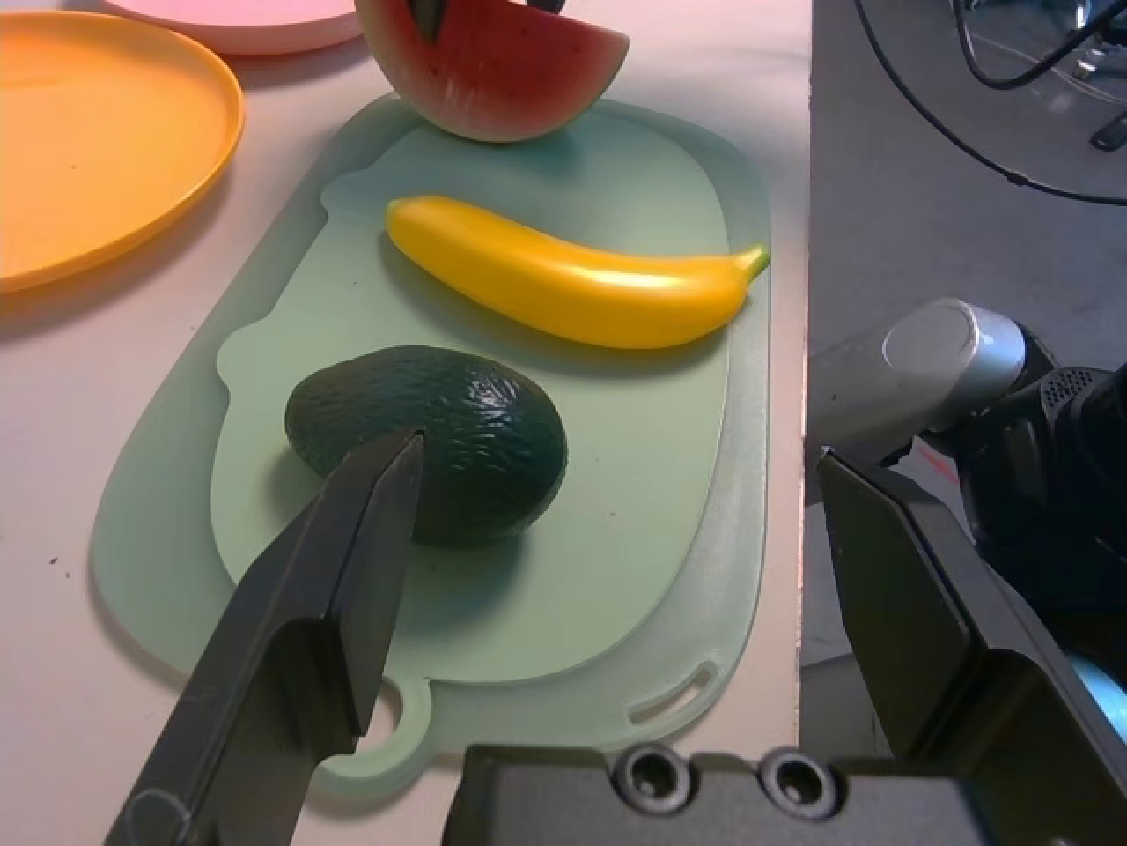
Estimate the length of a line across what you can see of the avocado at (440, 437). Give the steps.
Physical size ≈ 7.8 cm
Edge pixels: (334, 365), (545, 508)
Size in pixels = √((545 - 334)² + (508 - 365)²) = 255 px
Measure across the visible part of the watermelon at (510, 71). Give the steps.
Physical size ≈ 11.0 cm
Edge pixels: (384, 71), (617, 71)
Size in pixels = 617 - 384 = 233 px
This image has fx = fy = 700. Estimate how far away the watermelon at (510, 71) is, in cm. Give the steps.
Depth = focal length × physical size / size in pixels = 700 × 11.0 / 233 = 33.0 cm
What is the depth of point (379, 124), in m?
0.365
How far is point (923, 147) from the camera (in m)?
1.714
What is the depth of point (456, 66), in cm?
31.7
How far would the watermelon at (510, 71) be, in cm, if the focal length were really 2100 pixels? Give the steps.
Depth = focal length × physical size / size in pixels = 2100 × 11.0 / 233 = 99.1 cm
